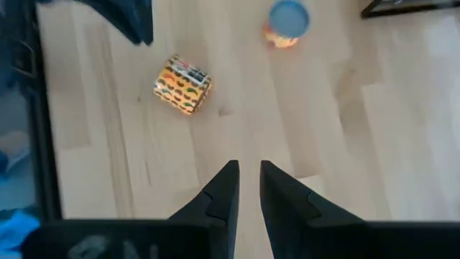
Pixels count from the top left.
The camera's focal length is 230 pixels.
from the fingertips, is the can at column 286, row 25 under 6.1 inches away
Answer yes or no. no
